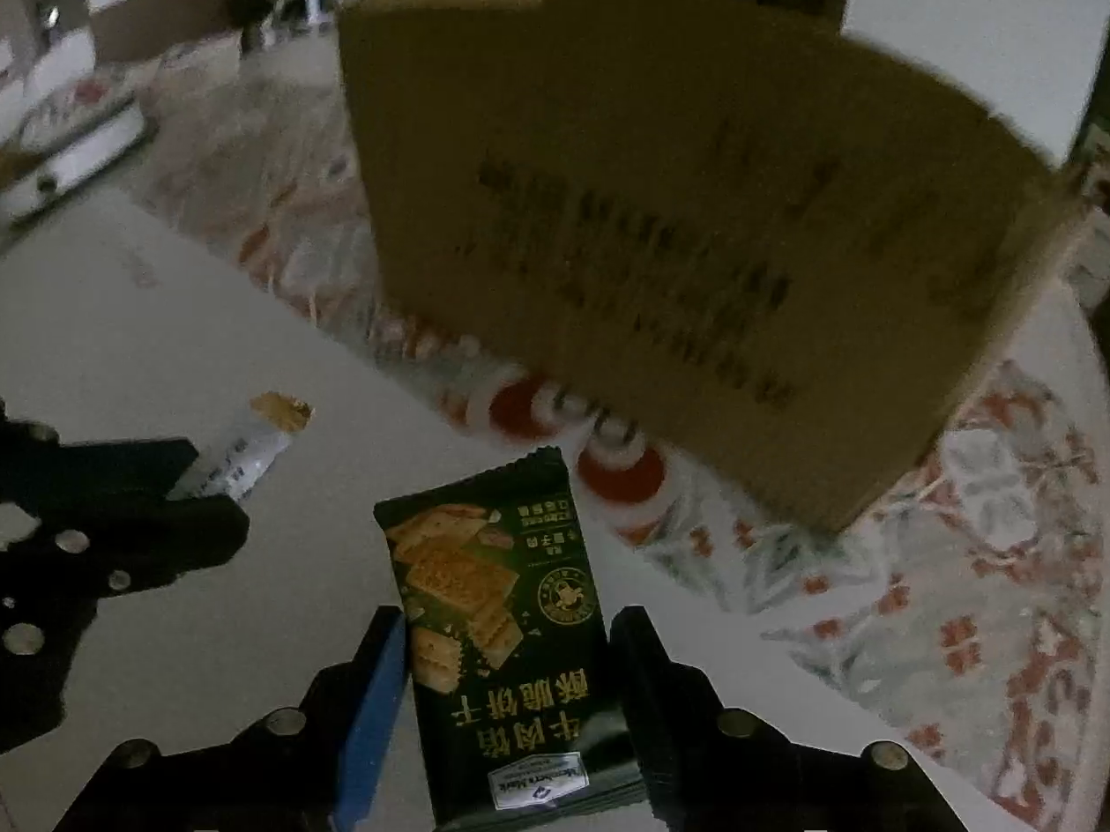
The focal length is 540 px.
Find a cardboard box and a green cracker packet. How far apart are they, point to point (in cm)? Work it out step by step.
Cardboard box: at (755, 234), depth ≈ 11.6 cm
Green cracker packet: at (525, 739), depth ≈ 9.7 cm
Gap across the image ≈ 12.5 cm
Depth gap = 11.6 - 9.7 = 1.9 cm
Total distance = √(gap across the image² + depth gap²) = √(12.5² + 1.9²) = 12.6 cm
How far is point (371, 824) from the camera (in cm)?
13.1
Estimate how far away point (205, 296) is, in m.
0.269
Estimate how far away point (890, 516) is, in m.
0.185
